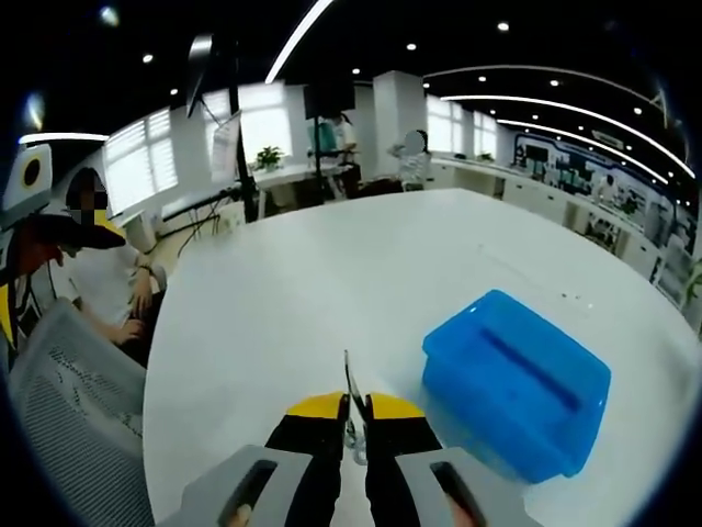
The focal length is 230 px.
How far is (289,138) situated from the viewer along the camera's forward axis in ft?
11.817

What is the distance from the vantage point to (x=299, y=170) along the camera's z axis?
6.775 ft

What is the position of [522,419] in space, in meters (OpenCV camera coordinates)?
(0.147, 0.120, 0.136)

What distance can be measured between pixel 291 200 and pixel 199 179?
224.8 cm

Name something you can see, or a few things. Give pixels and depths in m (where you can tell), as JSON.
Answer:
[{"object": "table", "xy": [286, 298], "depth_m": 0.305}, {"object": "blue container", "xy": [516, 379], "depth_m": 0.171}, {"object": "tweezers", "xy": [353, 391]}, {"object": "mesh chair", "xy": [66, 429]}]

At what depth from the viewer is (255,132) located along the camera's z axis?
10.542ft

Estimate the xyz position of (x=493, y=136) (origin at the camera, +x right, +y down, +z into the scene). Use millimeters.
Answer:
(3859, -4048, 4658)

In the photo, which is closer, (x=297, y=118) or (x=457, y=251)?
(x=457, y=251)

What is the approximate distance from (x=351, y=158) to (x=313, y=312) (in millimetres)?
2393

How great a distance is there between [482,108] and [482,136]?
84.2 cm

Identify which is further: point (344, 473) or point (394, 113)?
point (394, 113)

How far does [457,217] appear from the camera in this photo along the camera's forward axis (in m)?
0.571

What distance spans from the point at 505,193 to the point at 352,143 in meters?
1.784

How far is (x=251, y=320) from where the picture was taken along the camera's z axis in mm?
269

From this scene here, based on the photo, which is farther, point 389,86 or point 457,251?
point 389,86

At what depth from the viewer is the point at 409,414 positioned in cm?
7.8

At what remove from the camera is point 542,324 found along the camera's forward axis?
0.167 m

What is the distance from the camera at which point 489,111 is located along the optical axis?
4.053m
